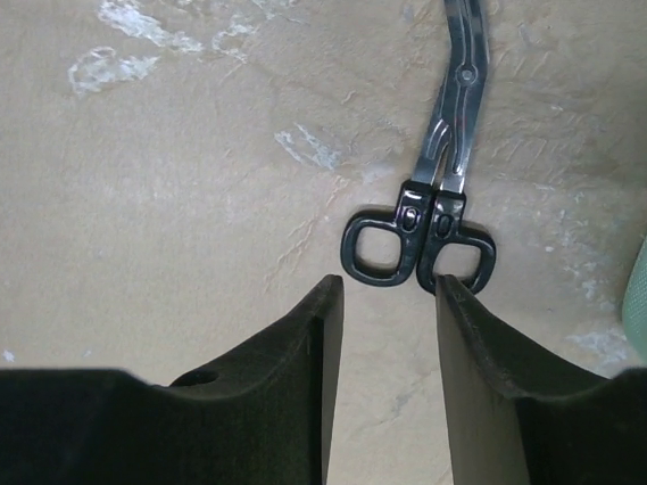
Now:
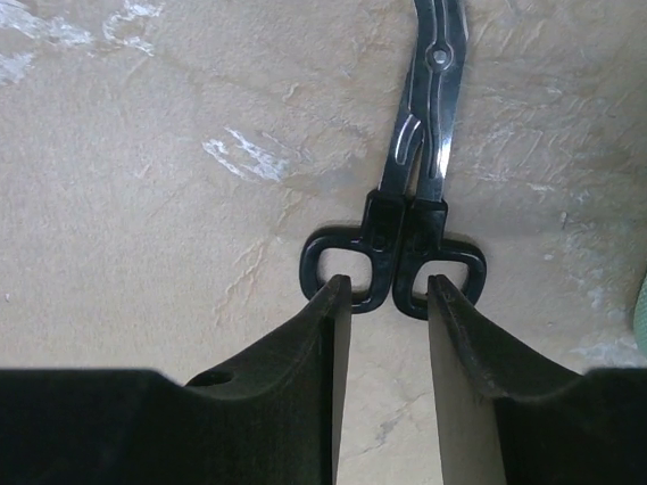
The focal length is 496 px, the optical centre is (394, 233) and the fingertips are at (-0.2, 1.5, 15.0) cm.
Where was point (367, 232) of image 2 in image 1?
[399, 216]
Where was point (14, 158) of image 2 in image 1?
[127, 138]
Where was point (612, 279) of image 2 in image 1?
[603, 273]
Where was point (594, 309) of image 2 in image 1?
[587, 299]
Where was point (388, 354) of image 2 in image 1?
[408, 328]
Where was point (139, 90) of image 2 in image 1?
[231, 89]
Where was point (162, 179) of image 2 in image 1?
[239, 161]
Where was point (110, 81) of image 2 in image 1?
[211, 81]
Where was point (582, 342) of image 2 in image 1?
[577, 330]
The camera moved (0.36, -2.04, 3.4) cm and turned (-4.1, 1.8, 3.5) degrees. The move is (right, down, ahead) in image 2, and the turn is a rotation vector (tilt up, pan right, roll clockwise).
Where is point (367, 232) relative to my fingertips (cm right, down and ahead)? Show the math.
Match in image 1: (399, 216)
Lens distortion: small
Corrected for the turn = (399, 216) rotated by (4.1, -1.8, -3.5) degrees = (381, 181)
Shift in y = 181 - 232 = -51 px
Pixels from centre = 181 - 233 = -52 px
Depth = (focal length · move down - pixels from centre · move ahead) / shift = (496 · (-2.04) - (-52) · 3.4) / (-51) = (-1011.84 - (-176.8)) / (-51) = -835.04 / (-51) = 16.4 cm
Right of the camera = (x - centre x) · depth / focal length = (367 - 394) · 16.4 / 496 = -0.9 cm
Down from the camera = (y - centre y) · depth / focal length = (232 - 233) · 16.4 / 496 = 0.0 cm
From the fingertips = (right, down, depth) - fingertips = (-0.9, 0.0, 16.4) - (-0.2, 1.5, 15.0) = (-0.7, -1.5, 1.4) cm
If I closed now, would that point be between the fingertips? no
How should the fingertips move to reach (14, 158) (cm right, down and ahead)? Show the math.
Match in image 1: (127, 138)
Lens distortion: small
Corrected for the turn = (127, 138) rotated by (4.1, -1.8, -3.5) degrees = (96, 116)
Shift in x = 96 - 14 = 82 px
Pixels from centre = 96 - 394 = -298 px
Depth = (focal length · move right - pixels from centre · move ahead) / shift = (496 · 0.36 - (-298) · 3.4) / 82 = (178.56 - (-1013.2)) / 82 = 1191.76 / 82 = 14.5 cm
Right of the camera ≈ -11.3 cm
Down from the camera ≈ -2.2 cm
From the fingertips = (right, down, depth) - fingertips = (-11.3, -2.2, 14.5) - (-0.2, 1.5, 15.0) = (-11.1, -3.7, -0.5) cm
If I closed now, would that point be between the fingertips? no
